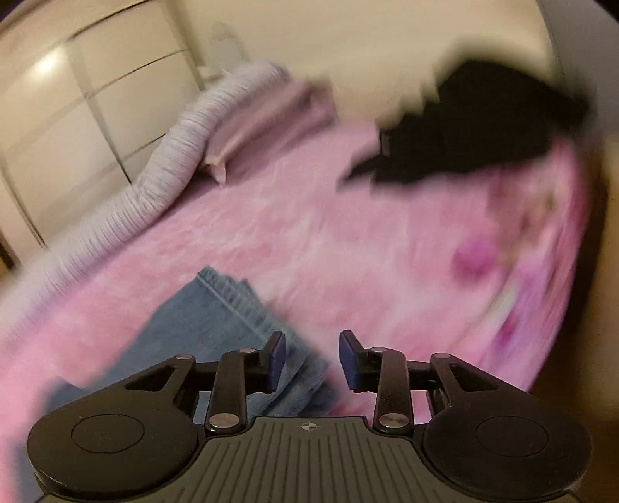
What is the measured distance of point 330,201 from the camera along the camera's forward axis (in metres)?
0.452

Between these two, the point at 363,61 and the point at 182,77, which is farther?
the point at 182,77

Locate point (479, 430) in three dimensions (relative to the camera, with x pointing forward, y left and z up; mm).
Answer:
(50, -38, -35)

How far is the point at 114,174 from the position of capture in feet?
5.347

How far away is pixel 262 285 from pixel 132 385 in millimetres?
269

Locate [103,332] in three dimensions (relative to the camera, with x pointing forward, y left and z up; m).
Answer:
(0.414, 0.357, -0.105)

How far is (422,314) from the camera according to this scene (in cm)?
22.3

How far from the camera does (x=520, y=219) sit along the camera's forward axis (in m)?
0.248

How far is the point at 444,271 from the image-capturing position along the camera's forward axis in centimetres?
24.7

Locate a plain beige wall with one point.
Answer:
(348, 39)

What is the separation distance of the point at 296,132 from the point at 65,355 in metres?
0.834

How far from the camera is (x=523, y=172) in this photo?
0.303 m

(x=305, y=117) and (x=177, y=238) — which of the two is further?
(x=305, y=117)

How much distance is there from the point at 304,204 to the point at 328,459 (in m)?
0.457

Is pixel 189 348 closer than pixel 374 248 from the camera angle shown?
Yes

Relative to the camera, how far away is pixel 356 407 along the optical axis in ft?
0.606

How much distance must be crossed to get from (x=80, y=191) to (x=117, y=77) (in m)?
0.852

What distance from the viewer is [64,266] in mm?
615
